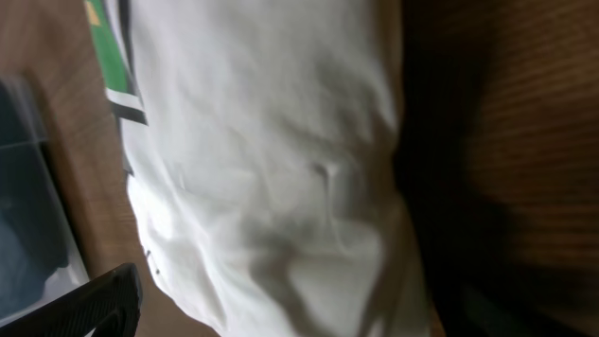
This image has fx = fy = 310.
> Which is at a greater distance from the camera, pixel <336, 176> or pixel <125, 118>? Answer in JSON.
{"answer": "pixel <125, 118>"}
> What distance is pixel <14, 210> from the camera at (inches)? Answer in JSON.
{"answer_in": 11.3}
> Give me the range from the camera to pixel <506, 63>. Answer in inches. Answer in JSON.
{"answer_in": 2.9}
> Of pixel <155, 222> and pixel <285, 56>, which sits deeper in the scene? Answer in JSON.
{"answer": "pixel <155, 222>"}
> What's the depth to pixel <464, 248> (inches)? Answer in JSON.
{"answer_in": 3.6}
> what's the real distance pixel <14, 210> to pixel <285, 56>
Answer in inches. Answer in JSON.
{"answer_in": 13.6}
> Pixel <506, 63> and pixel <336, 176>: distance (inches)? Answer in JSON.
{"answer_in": 2.0}
